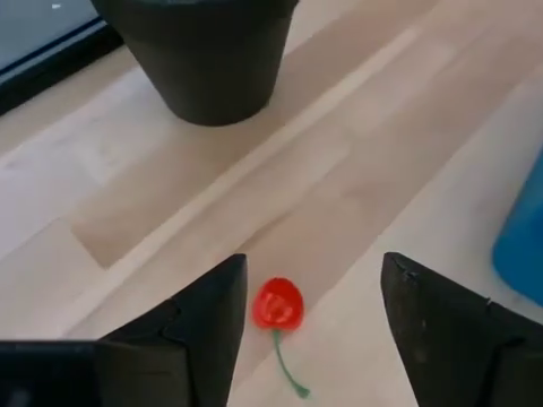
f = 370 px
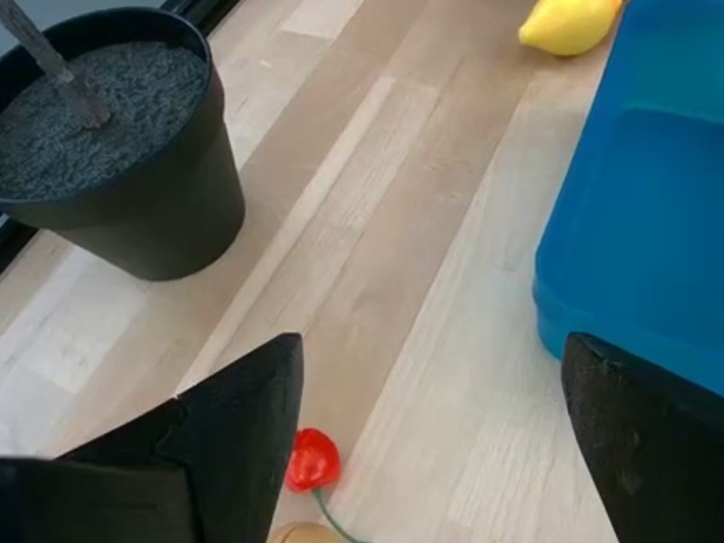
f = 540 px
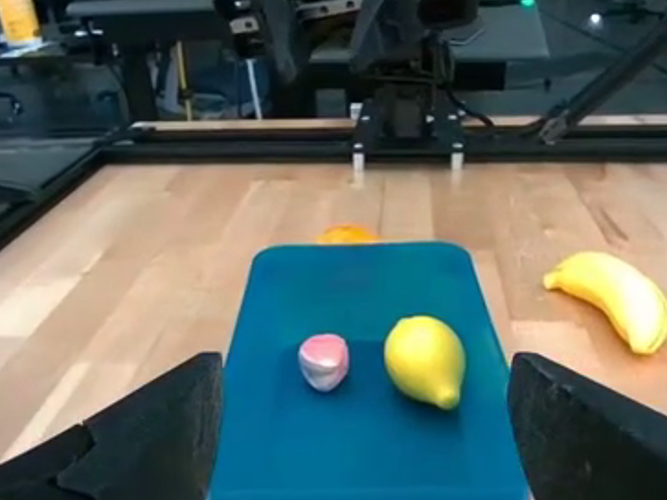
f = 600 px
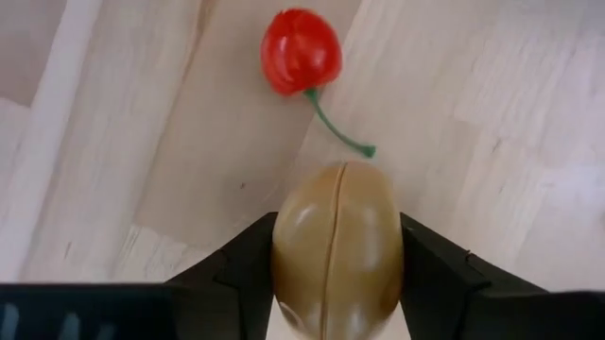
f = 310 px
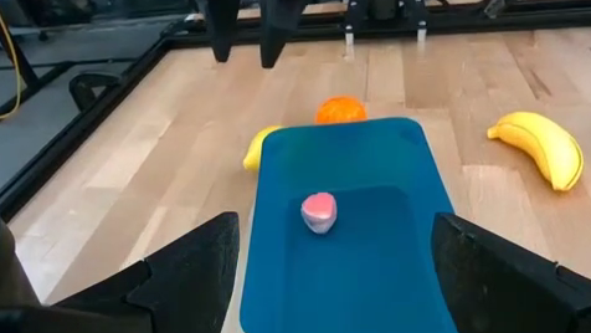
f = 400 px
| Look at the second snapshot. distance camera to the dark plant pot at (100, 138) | 24 centimetres |
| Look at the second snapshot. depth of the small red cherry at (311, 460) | 22 centimetres |
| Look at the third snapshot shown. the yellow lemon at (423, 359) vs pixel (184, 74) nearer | the yellow lemon at (423, 359) |
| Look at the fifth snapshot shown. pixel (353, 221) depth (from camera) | 33 centimetres |
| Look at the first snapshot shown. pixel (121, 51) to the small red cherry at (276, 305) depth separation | 11 centimetres |
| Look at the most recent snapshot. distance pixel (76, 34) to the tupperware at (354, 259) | 412 centimetres |
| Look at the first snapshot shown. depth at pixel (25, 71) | 24 centimetres |
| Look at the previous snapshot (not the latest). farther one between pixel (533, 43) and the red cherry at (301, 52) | pixel (533, 43) |
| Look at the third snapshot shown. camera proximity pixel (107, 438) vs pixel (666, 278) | pixel (107, 438) |
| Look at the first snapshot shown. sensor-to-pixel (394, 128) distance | 24 centimetres |
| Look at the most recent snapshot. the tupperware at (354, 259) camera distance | 30 centimetres |
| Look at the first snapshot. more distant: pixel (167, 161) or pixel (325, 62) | pixel (325, 62) |
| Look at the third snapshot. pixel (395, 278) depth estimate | 37 centimetres |
